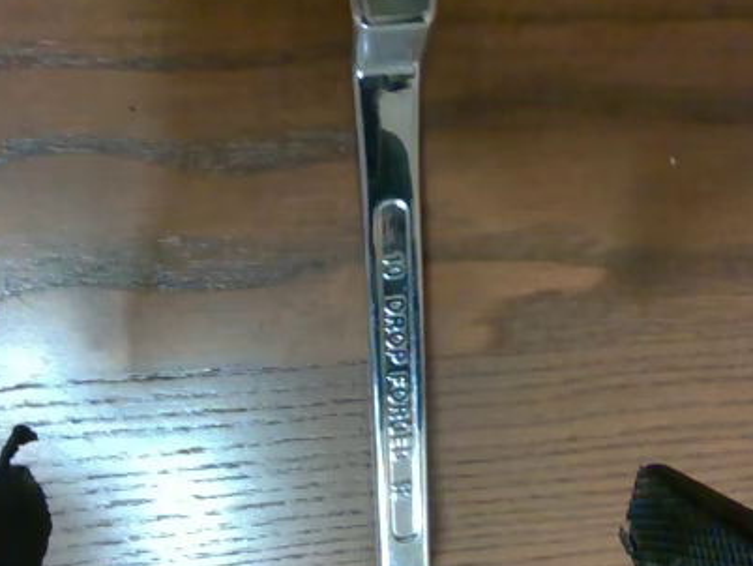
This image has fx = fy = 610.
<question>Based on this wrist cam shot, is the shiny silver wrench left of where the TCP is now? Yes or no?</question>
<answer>no</answer>
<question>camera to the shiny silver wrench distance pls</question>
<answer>9.5cm, roughly.</answer>
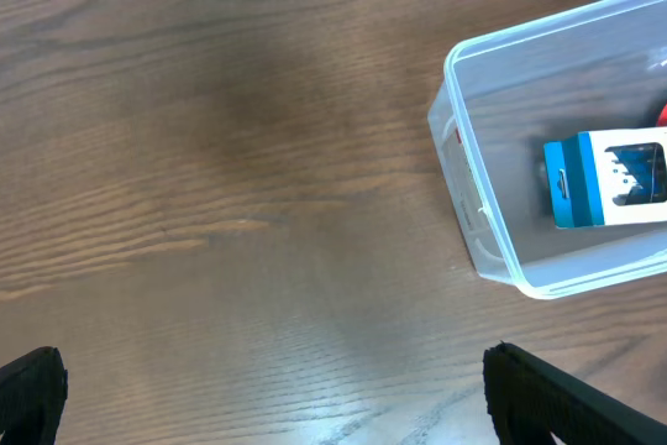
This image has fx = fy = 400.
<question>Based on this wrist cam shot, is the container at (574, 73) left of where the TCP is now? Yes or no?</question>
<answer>no</answer>
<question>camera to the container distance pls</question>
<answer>37.1cm, roughly.</answer>
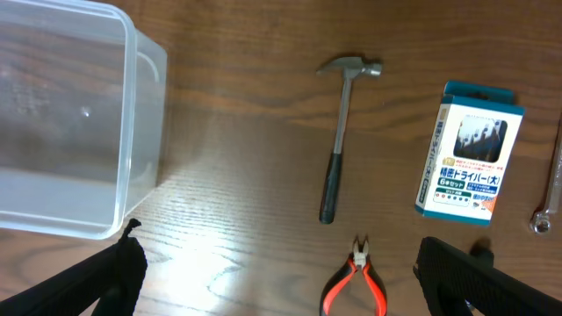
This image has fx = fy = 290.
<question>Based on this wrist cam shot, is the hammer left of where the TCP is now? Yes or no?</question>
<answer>no</answer>
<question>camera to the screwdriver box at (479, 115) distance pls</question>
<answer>29.1cm, roughly.</answer>
